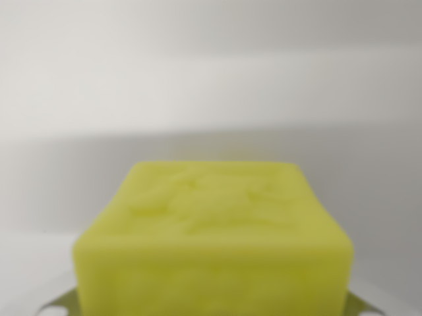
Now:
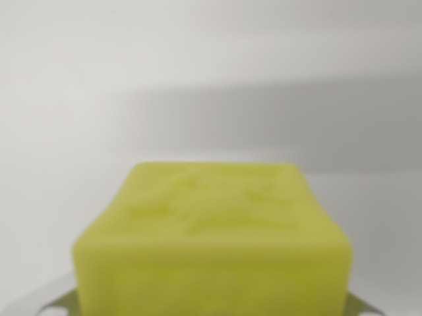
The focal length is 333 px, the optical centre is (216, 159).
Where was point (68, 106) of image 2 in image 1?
out of view
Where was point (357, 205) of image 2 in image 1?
out of view
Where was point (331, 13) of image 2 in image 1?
out of view
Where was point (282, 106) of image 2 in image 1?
[328, 140]
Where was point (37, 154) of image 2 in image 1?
out of view
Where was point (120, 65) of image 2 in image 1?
[43, 68]
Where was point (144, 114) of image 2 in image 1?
[90, 153]
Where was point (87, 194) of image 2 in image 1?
[3, 279]
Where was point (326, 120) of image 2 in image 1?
[403, 162]
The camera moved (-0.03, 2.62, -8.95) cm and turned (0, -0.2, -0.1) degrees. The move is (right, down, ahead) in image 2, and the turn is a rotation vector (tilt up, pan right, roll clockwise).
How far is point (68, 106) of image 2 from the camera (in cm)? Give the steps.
In image 1: out of view, so can't triangulate
Depth ≈ 21.4 cm
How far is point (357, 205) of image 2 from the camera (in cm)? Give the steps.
In image 1: out of view, so can't triangulate
Depth ≈ 23.0 cm
